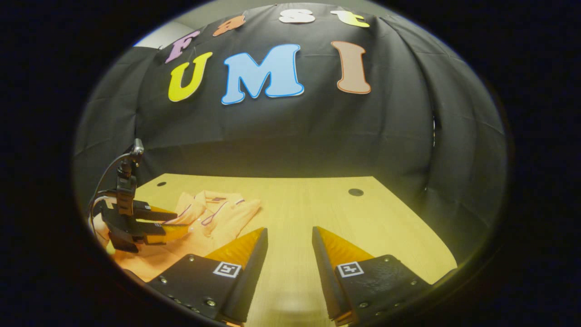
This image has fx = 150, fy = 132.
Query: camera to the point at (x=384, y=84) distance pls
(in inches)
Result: ~16.6 in
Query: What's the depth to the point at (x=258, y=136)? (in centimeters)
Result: ~55.5 cm
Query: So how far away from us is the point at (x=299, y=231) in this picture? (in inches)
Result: ~11.8 in
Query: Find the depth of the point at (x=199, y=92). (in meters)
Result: ~0.499 m
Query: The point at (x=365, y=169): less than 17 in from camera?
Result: No
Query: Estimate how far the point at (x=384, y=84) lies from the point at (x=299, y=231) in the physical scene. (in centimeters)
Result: ~69.2 cm
